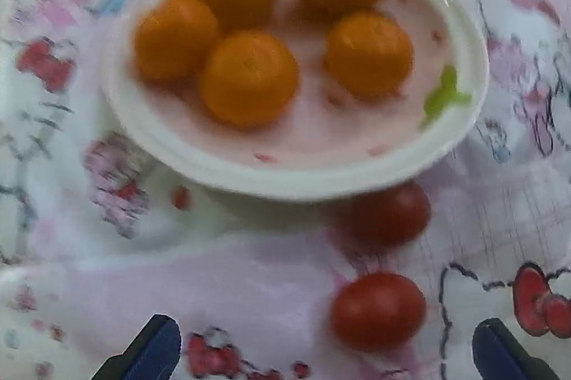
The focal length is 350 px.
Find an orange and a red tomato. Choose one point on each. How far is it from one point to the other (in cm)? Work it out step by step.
Orange: pixel (249, 81), depth ≈ 13.2 cm
Red tomato: pixel (378, 313), depth ≈ 12.4 cm
Difference in the image plane ≈ 10.4 cm
Depth difference = 13.2 - 12.4 = 0.8 cm
Total distance = sqrt(difference in the image plane^2 + depth difference^2) = sqrt(10.4^2 + 0.8^2) = 10.4 cm
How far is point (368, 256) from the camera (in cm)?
15.0
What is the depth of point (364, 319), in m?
0.124
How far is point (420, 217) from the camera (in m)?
0.139
